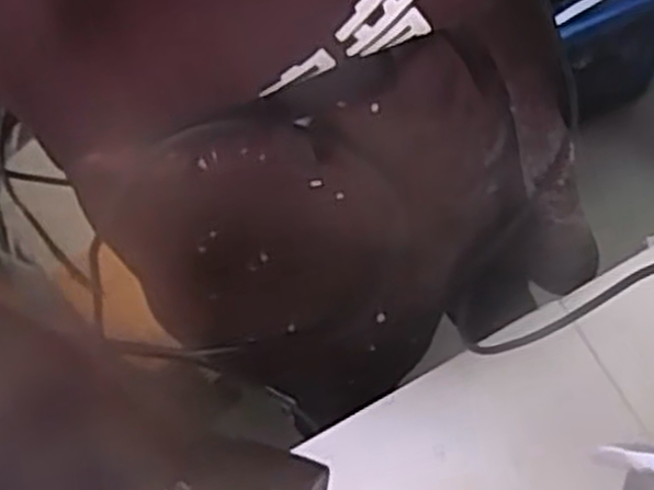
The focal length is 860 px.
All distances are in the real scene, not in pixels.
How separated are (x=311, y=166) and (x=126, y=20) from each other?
0.16 m

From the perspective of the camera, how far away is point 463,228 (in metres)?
0.60

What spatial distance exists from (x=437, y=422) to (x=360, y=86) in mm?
306

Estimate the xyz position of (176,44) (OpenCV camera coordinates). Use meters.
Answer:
(-0.054, -0.074, 0.322)

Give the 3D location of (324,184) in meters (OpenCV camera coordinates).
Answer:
(-0.001, -0.033, 0.467)

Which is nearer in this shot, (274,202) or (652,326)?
(274,202)

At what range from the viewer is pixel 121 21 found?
0.31 m

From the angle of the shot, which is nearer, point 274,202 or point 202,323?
point 274,202

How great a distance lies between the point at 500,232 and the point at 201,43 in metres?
0.39

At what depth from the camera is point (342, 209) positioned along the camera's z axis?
1.600 ft

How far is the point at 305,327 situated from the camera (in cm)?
61.3

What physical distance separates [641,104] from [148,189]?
1469 millimetres

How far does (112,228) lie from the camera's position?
19.36 inches

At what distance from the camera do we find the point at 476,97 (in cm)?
46.5

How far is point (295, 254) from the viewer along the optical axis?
0.53 m

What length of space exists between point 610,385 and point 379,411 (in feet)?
0.58

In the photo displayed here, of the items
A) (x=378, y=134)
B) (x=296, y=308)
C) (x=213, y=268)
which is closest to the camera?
(x=378, y=134)

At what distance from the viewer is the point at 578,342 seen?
64.6cm

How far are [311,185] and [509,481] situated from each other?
291 millimetres

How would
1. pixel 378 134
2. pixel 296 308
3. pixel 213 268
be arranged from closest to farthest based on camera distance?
pixel 378 134 → pixel 213 268 → pixel 296 308

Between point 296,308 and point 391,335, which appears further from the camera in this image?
point 391,335

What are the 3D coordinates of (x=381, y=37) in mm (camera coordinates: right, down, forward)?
(22, -84, 345)

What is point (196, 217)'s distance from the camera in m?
0.49
